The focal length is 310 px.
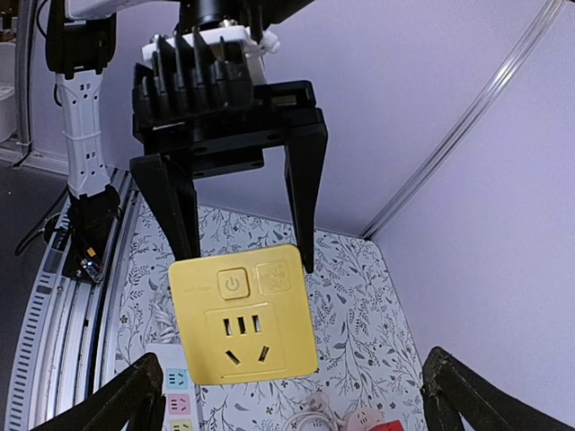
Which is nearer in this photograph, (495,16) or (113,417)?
(113,417)

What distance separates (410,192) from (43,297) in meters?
0.923

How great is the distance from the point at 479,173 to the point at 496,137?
0.337 ft

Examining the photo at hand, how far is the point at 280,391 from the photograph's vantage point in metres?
0.499

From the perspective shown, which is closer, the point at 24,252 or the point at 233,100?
the point at 233,100

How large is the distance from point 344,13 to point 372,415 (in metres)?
0.781

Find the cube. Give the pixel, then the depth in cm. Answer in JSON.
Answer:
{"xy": [243, 314], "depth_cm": 12.2}

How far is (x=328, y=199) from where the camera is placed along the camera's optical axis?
2.830ft

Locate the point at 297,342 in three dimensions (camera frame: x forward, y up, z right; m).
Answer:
(0.121, -0.054, 0.004)

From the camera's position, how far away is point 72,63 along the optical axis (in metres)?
0.297

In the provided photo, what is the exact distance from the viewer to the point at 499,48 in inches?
21.90

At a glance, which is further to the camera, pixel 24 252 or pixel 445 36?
pixel 445 36

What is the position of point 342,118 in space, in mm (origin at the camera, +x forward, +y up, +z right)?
(669, 218, 123)

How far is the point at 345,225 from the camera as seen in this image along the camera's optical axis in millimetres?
962

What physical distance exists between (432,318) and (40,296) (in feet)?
2.820

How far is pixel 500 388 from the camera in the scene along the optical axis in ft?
1.549

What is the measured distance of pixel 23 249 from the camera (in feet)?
1.386

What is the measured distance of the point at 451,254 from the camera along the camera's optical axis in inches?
27.36
